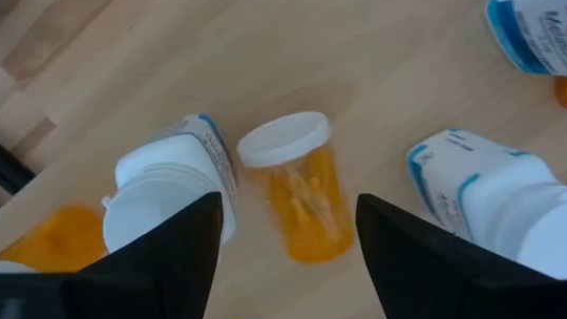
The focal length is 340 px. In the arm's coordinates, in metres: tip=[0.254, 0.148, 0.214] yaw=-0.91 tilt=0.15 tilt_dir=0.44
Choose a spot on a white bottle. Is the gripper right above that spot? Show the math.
White bottle: at (498, 200)
Spot straight below the gripper: (283, 177)
Gap right in the image ≈ 0.084 m
Gap up in the image ≈ -0.004 m
Image right, in the arm's axes = (cos(yaw), sin(yaw)) = (cos(-0.91), sin(-0.91)) = (0.614, -0.790)
Image up, in the arm's axes = (-sin(yaw), cos(yaw)) = (0.790, 0.614)
Move = gap right × image right + gap up × image up = 0.084 × (0.614, -0.790) + (-0.004) × (0.790, 0.614) = (0.048, -0.069) m
New position = tip + move = (0.254, 0.148) + (0.048, -0.069) = (0.302, 0.079) m
Distance to move = √(0.048² + (-0.069)²) = 0.084 m
Lined up (within 0.02 m)? 0.084 ≥ 0.02, so no
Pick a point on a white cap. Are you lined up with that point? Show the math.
White cap: at (284, 140)
Spot straight below the gripper: (283, 177)
Gap right in the image ≈ 0.001 m
Gap up in the image ≈ 0.016 m
Image right, in the arm's axes = (cos(yaw), sin(yaw)) = (cos(-0.91), sin(-0.91)) = (0.614, -0.790)
Image up, in the arm's axes = (-sin(yaw), cos(yaw)) = (0.790, 0.614)
Move = gap right × image right + gap up × image up = 0.001 × (0.614, -0.790) + 0.016 × (0.790, 0.614) = (0.013, 0.009) m
New position = tip + move = (0.254, 0.148) + (0.013, 0.009) = (0.267, 0.157) m
Distance to move = √(0.013² + 0.009²) = 0.016 m
Lined up (within 0.02 m)? 0.016 < 0.02, so yes
